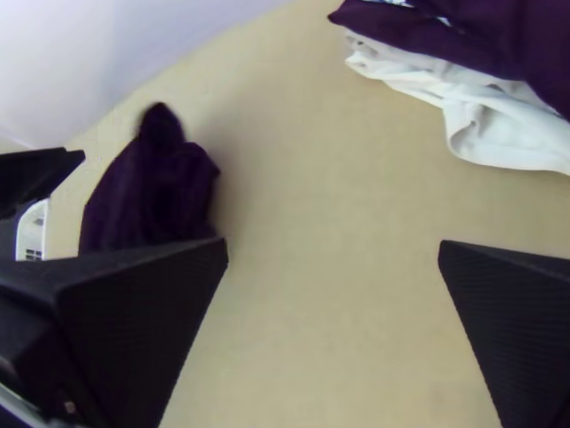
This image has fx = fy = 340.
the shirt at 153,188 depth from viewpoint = 375 millimetres
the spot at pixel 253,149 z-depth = 407 millimetres
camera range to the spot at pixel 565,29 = 135 millimetres
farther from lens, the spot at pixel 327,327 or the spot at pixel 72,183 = The spot at pixel 72,183
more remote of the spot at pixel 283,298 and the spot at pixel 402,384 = The spot at pixel 283,298
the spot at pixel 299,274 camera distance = 343 millimetres
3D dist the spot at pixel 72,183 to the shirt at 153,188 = 493 millimetres
